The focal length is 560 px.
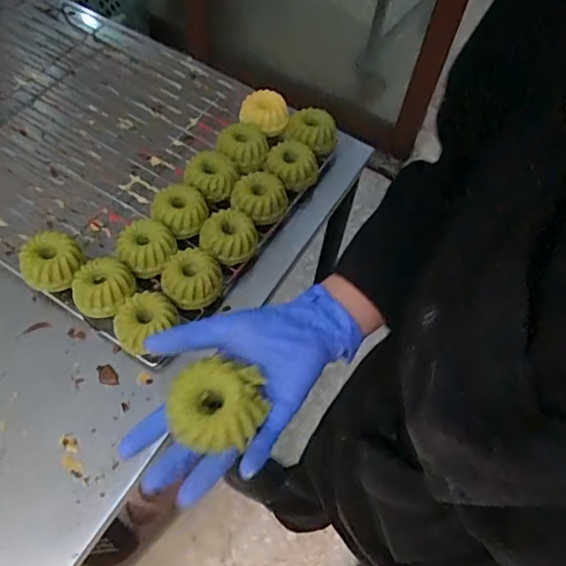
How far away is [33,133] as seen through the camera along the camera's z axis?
0.74 meters

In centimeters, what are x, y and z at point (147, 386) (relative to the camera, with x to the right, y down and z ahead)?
(-14.4, 11.1, 60.1)

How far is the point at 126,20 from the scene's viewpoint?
1752 mm

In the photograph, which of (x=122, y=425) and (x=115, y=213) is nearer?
(x=122, y=425)

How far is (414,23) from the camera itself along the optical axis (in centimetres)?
186.2

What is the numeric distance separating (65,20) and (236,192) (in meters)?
0.45

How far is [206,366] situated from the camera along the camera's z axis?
0.38 m

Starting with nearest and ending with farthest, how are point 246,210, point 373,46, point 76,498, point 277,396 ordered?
point 277,396, point 76,498, point 246,210, point 373,46

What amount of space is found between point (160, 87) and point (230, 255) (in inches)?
12.18

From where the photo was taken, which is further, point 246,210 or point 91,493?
point 246,210

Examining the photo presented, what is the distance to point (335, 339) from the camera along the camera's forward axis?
1.395 feet

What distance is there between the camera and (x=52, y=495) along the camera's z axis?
541 mm

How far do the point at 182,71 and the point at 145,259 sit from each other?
0.34 meters

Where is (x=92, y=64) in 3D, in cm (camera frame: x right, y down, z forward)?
(-27.8, -31.9, 81.9)

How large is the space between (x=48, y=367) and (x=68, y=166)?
27.3 centimetres

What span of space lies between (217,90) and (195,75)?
4.3 cm

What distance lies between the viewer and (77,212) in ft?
2.26

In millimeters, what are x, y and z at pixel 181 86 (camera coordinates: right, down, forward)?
(-145, -280, 800)

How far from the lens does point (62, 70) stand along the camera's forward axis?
0.82 m

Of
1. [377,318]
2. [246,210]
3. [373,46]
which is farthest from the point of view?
[373,46]

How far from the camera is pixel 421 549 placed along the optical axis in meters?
0.48

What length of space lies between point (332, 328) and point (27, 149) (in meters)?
0.52

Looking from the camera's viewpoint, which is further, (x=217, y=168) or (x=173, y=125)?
(x=173, y=125)
